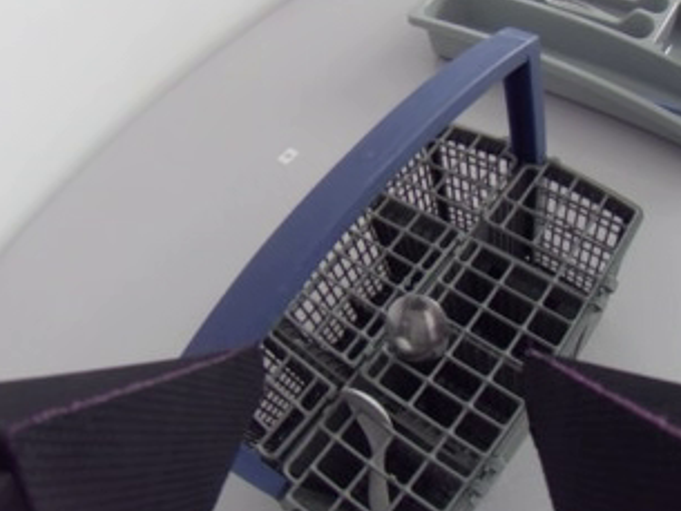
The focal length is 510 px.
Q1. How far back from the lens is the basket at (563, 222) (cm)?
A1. 24.0 centimetres

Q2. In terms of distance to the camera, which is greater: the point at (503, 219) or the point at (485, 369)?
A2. The point at (503, 219)

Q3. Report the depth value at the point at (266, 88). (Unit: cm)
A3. 57.5 centimetres

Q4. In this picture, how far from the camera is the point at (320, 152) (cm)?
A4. 48.9 centimetres

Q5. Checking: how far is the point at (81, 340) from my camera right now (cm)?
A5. 44.6 centimetres

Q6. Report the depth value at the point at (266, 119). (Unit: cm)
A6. 54.1 centimetres

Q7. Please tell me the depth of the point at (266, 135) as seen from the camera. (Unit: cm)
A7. 52.7 centimetres

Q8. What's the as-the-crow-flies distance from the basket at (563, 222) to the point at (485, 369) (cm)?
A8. 8.6 centimetres

